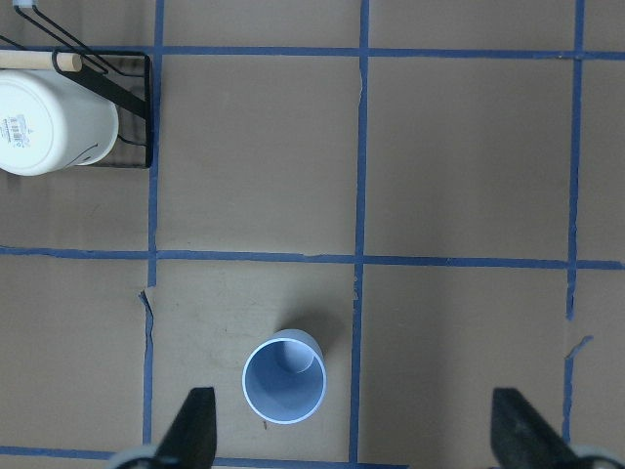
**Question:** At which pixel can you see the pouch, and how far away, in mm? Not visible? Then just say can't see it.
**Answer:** can't see it

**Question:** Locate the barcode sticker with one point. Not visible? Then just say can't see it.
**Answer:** column 24, row 132

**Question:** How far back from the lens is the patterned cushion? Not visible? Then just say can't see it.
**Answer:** can't see it

